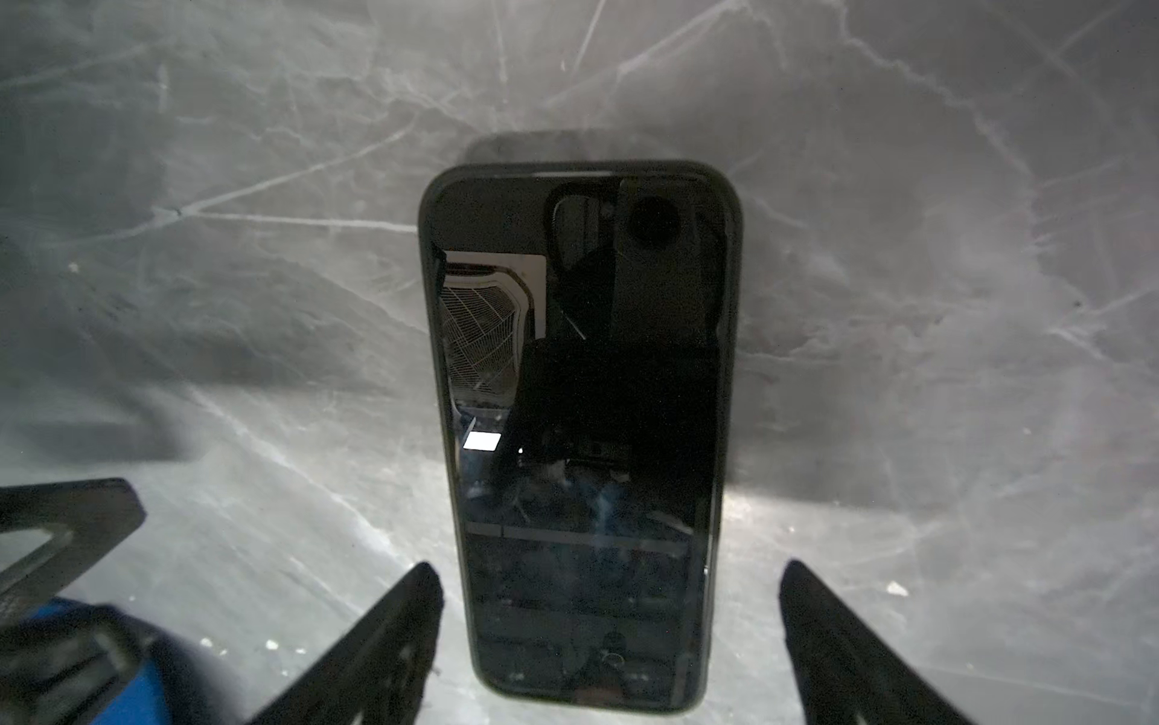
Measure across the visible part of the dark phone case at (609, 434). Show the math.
Actual size: about 7.5 cm
Endpoints: (441, 427), (727, 440)
Size in pixels = sqrt((727 - 441)^2 + (440 - 427)^2) = 286 px
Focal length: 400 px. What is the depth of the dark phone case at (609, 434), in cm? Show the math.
Depth = focal length * actual size / size in pixels = 400 * 7.5 / 286 = 10.5 cm
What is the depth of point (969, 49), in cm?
8.7
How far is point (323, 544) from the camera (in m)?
0.14
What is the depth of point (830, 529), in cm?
11.8
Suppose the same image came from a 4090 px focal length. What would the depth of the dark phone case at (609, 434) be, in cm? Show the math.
Depth = focal length * actual size / size in pixels = 4090 * 7.5 / 286 = 107.3 cm
